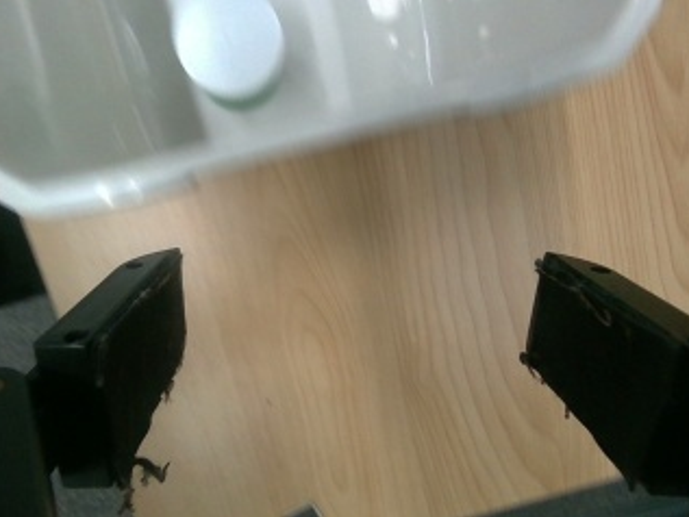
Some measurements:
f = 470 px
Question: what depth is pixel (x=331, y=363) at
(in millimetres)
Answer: Roughly 263 mm

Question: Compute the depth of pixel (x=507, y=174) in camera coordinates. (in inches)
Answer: Roughly 10.1 in

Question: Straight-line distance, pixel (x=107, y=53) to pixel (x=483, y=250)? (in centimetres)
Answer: Roughly 21.5 cm

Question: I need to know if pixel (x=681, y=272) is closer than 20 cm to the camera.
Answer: No

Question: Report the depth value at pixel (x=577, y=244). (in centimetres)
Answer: Roughly 27.2 cm

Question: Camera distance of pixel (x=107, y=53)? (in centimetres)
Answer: Roughly 21.4 cm

